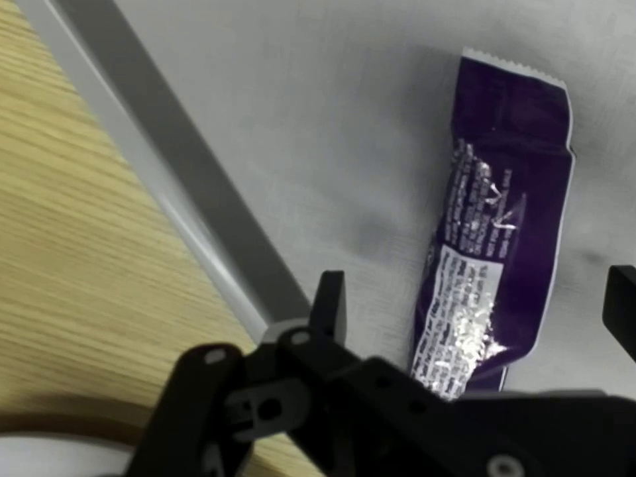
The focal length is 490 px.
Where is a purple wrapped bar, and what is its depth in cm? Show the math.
Pixel: (513, 199)
Edge pixels: (439, 220), (558, 241)
Span in the image = sqrt((558 - 439)^2 + (241 - 220)^2) = 121 px
Physical span ≈ 3.8 cm
Distance = focal length * physical span / span in the image = 490 * 3.8 / 121 = 15.4 cm
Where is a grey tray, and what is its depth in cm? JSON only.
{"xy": [327, 132], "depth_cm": 16.8}
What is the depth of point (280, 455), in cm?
21.8
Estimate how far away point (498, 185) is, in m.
0.146
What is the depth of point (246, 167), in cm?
17.4
